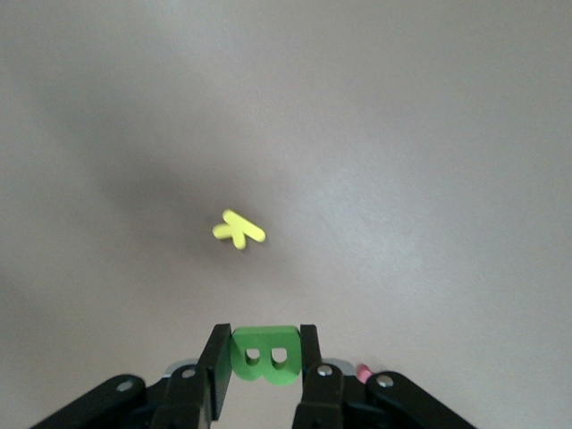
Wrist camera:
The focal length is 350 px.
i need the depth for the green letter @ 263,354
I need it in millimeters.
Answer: 142 millimeters
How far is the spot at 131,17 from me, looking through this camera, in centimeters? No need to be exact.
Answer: 24 centimeters
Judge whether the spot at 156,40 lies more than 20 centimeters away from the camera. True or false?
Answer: true
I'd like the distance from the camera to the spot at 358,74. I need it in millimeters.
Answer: 253 millimeters
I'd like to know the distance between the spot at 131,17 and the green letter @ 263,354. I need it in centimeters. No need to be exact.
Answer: 24 centimeters
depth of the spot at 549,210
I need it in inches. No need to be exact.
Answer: 11 inches
